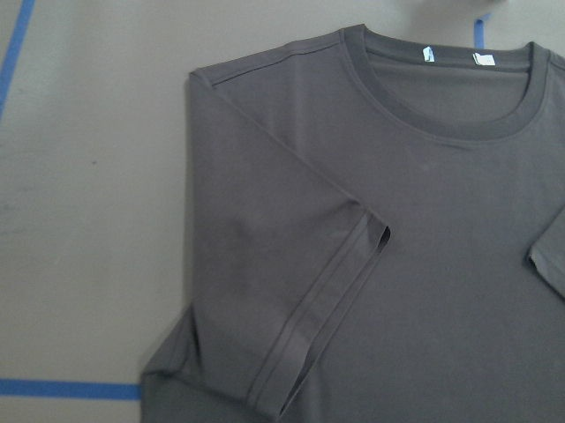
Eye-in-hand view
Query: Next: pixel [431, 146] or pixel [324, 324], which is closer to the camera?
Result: pixel [324, 324]
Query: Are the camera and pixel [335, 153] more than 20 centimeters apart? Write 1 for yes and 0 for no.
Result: 1
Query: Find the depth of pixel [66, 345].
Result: 26.3 centimeters
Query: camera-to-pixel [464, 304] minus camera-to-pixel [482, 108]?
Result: -6.3 centimeters
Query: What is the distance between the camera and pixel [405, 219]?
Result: 32.1 centimeters
